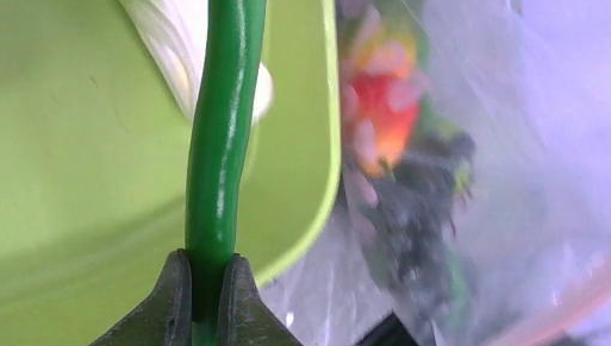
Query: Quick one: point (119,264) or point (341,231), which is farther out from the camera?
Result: point (341,231)
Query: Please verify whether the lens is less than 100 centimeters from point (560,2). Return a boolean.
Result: true
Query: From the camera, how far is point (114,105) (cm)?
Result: 28.5 centimeters
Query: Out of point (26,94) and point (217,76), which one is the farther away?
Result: point (26,94)
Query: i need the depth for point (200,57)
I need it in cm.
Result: 27.0 centimeters
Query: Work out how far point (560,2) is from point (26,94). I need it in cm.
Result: 57.4 centimeters
